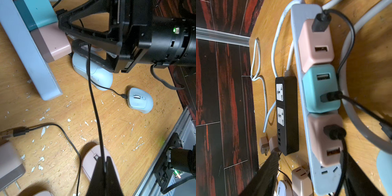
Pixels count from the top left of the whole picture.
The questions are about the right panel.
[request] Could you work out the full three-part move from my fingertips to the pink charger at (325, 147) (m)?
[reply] 0.010m right, then 0.008m up, then 0.004m forward.
